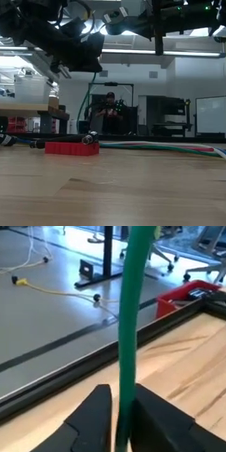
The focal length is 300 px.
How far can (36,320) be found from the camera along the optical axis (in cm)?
233.5

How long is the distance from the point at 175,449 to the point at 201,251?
134.13 inches

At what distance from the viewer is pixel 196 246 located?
3.257 m

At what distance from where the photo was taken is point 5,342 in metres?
2.019

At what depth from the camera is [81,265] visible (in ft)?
10.992

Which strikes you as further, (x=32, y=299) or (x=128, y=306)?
(x=32, y=299)

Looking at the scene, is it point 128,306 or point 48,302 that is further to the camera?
point 48,302

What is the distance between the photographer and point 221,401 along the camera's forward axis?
0.405 meters

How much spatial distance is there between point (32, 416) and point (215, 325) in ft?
1.280

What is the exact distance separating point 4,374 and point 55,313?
87.8 cm

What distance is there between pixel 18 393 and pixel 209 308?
428mm

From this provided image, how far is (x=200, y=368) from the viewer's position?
1.523 feet

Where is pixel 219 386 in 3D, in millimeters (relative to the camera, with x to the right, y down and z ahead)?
(146, 66, 432)

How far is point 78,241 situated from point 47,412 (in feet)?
14.204

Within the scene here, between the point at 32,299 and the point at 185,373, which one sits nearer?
the point at 185,373

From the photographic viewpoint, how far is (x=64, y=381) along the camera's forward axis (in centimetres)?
39.9

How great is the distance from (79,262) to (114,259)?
1.395 ft

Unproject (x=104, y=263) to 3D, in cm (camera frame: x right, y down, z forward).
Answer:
(-9.7, -79.3, 320.8)

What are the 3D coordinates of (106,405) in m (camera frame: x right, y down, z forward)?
(-0.002, 0.019, 0.085)

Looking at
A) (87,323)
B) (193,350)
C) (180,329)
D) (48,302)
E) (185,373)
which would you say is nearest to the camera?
(185,373)

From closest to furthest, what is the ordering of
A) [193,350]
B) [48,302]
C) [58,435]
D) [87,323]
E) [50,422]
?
[58,435], [50,422], [193,350], [87,323], [48,302]

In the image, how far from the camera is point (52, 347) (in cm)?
201.5

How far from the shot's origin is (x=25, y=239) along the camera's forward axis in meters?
4.492
